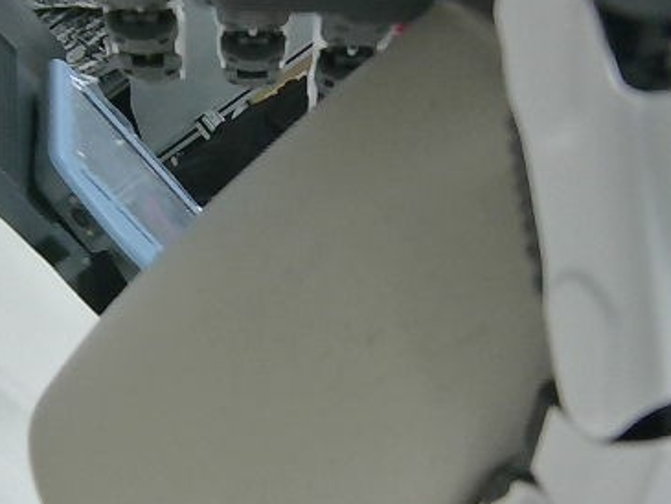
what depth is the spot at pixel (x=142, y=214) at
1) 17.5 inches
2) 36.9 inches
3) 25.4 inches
3)
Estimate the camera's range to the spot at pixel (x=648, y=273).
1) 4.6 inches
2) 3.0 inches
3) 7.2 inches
2)
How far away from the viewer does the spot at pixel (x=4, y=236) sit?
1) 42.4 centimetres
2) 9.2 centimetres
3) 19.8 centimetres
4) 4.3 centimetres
1)
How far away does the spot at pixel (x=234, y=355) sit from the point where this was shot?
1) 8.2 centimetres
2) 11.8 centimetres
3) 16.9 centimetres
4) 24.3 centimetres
2)
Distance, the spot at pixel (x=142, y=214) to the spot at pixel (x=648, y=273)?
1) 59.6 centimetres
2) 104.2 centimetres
1)
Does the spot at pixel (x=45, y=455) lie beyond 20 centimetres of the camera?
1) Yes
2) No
2)
